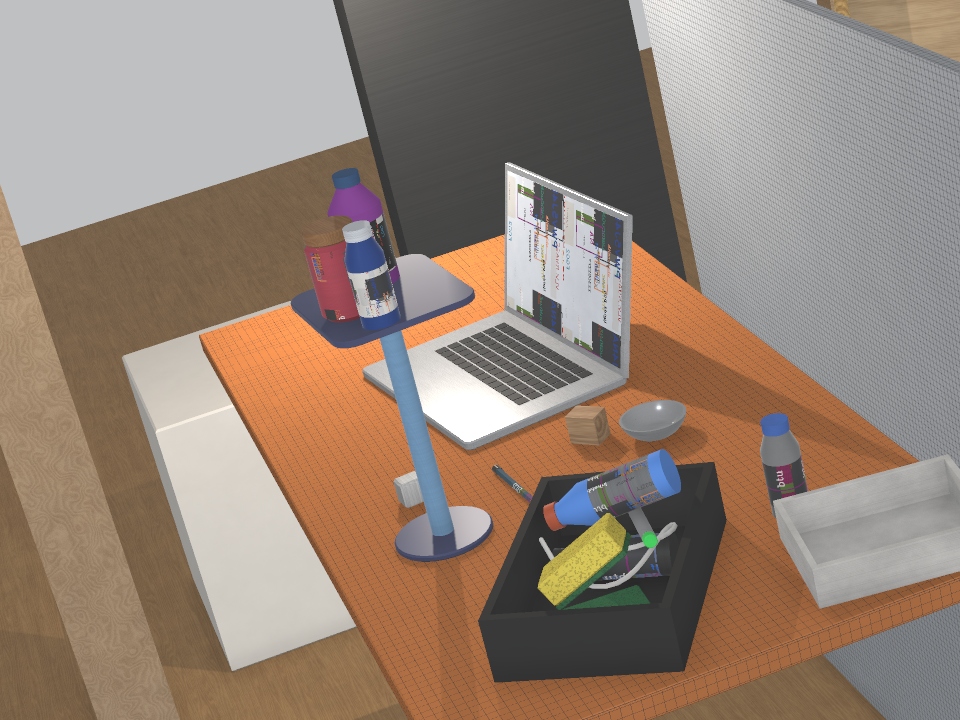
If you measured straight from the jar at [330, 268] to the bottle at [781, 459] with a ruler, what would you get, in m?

0.53 m

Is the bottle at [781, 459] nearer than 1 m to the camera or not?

No

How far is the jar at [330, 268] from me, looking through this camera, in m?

2.36 m

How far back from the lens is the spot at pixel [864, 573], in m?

2.22 m

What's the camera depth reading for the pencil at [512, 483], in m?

2.62 m

